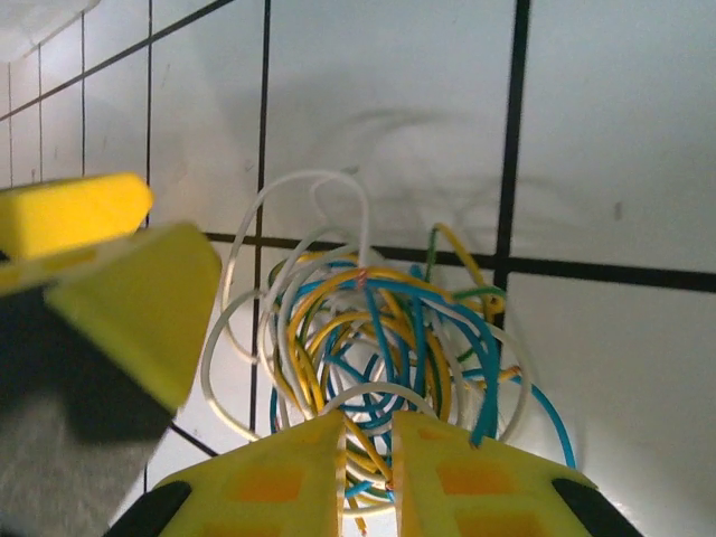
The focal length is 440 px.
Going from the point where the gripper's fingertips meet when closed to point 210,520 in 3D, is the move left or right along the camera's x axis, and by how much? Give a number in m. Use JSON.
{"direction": "left", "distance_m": 0.021}

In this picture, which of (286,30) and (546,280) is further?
(286,30)

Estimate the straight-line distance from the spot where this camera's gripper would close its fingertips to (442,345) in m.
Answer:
0.030

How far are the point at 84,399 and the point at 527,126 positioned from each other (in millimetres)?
110

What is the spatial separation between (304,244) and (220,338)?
0.253ft

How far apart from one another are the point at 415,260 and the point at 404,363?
3.2 centimetres

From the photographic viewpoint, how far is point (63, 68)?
0.320 meters

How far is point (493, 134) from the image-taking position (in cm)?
11.1

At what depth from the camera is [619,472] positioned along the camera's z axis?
0.312 ft

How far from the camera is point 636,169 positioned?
91mm

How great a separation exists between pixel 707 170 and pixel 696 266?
1.8cm

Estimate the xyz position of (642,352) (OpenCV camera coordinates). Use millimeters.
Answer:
(60, 17, 92)

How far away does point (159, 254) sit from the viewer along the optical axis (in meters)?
0.092

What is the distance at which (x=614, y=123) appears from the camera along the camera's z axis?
9.3 centimetres

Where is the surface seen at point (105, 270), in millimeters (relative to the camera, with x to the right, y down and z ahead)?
(-46, -1, 80)

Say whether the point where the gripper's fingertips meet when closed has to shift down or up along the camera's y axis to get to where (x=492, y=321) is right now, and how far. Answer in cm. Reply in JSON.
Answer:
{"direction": "up", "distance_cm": 2.2}

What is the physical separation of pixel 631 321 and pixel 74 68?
1.198 feet

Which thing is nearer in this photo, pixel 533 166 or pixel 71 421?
pixel 71 421

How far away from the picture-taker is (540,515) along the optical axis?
0.184 feet

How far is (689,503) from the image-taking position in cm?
8.7

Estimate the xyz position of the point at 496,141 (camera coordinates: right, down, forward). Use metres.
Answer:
(0.035, -0.033, 0.111)

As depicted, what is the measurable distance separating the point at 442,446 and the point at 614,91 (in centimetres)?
8.1

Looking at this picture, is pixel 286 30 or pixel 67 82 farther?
pixel 67 82

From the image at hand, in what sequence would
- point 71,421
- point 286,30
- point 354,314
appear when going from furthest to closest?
point 286,30
point 354,314
point 71,421

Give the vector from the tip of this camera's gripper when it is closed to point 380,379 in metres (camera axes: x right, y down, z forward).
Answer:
(0.005, -0.002, 0.039)

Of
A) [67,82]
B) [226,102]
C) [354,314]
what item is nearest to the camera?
[354,314]

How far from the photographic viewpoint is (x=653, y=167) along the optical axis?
8.9 centimetres
